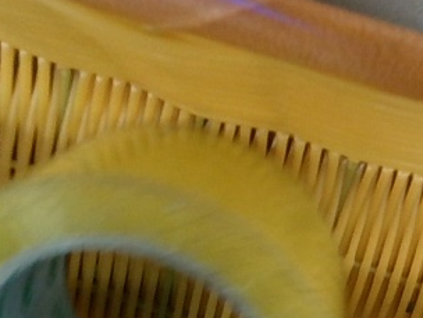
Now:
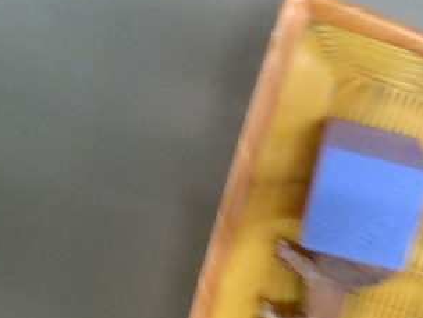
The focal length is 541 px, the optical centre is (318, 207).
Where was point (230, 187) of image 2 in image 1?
out of view
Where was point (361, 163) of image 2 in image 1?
out of view
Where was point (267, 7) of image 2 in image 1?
out of view
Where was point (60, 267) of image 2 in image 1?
out of view
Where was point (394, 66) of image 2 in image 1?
out of view
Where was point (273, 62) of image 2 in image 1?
out of view
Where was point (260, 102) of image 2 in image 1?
out of view
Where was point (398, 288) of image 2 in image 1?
out of view
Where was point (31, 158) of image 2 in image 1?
out of view
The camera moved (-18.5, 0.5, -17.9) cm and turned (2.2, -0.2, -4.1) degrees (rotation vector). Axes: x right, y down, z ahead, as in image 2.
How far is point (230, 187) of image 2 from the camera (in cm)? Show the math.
Match in image 1: out of view, so can't triangulate
Estimated depth ≈ 29.3 cm
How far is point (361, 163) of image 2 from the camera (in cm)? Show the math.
Match in image 1: out of view, so can't triangulate
Estimated depth ≈ 28.2 cm
